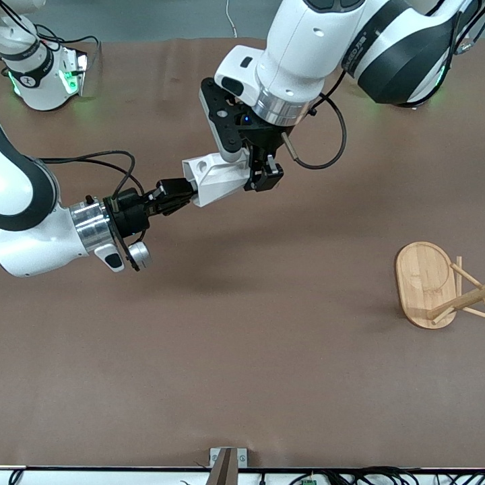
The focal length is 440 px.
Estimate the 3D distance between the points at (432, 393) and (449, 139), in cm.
69.7
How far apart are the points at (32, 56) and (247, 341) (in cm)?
91.2
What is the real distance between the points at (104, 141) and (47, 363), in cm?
62.2
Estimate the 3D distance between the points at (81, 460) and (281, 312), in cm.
56.0
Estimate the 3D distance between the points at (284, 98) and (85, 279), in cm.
77.4
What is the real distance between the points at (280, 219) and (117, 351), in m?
0.530
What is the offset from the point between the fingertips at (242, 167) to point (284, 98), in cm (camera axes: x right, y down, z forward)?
4.1, -4.5, -22.4
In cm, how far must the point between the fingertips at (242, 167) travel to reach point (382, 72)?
30.0
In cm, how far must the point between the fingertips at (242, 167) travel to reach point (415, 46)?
33.6
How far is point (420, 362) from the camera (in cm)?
103.0
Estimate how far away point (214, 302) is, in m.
1.094
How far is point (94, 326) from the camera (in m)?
1.077
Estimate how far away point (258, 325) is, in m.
1.065
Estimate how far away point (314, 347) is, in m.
1.045
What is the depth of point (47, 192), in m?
0.599
